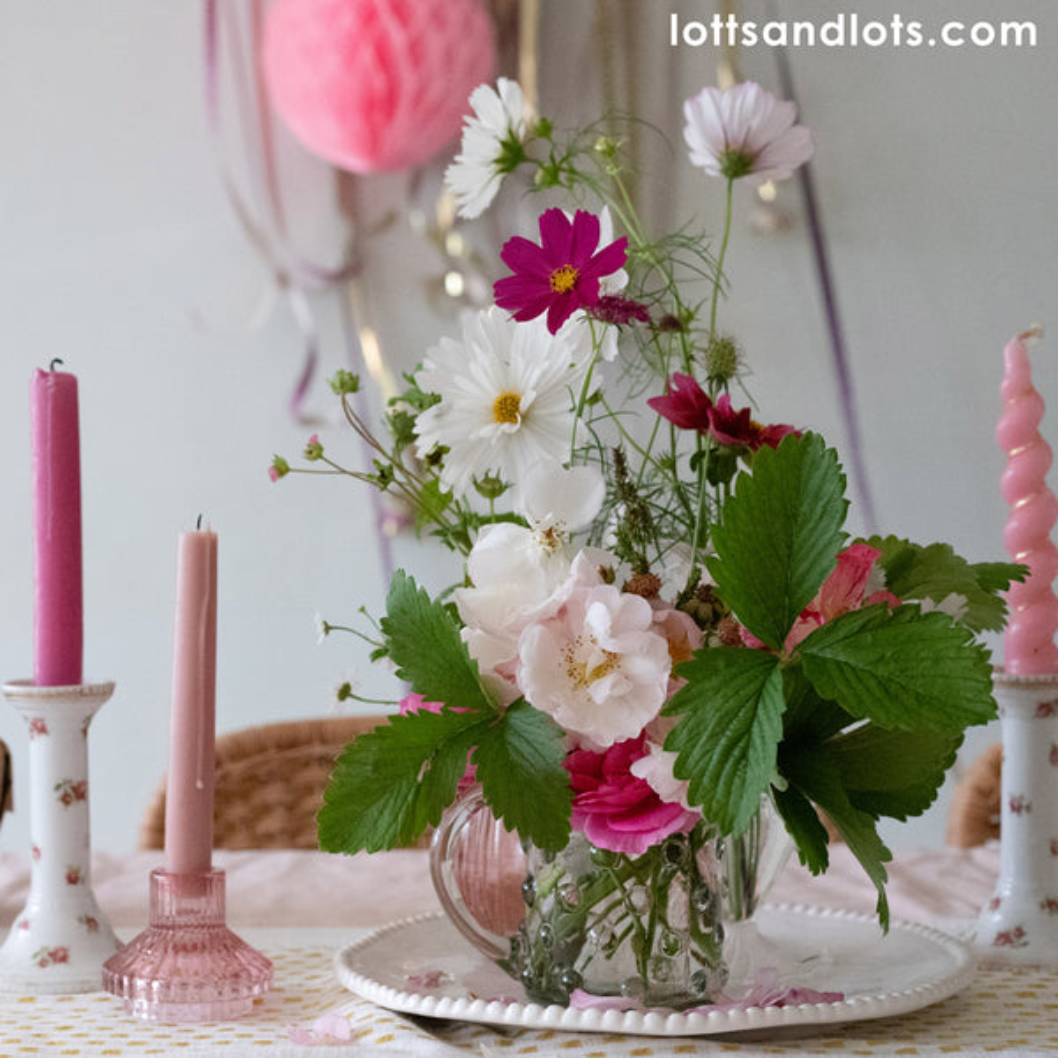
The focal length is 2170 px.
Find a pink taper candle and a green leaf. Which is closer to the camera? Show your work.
Pink taper candle: at (194, 709), depth ≈ 91.6 cm
Green leaf: at (780, 535), depth ≈ 81.8 cm
Comparison: 81.8 < 91.6
Closer: green leaf
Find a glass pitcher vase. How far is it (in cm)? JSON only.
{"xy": [586, 912], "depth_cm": 87.8}
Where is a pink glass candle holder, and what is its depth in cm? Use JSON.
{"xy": [187, 956], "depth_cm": 92.6}
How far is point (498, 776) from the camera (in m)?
0.836
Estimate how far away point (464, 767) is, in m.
0.858
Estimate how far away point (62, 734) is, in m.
0.997
